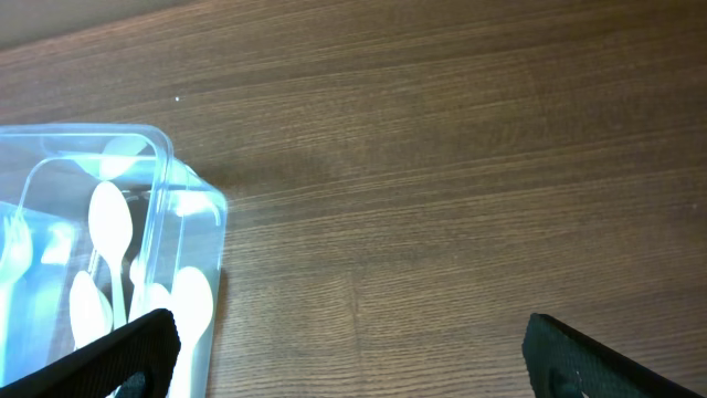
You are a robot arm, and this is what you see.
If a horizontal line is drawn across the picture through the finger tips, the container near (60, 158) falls above it.
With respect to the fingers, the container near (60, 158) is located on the left.
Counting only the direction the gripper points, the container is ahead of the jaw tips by 15.9 centimetres.
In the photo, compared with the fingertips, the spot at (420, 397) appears lower.
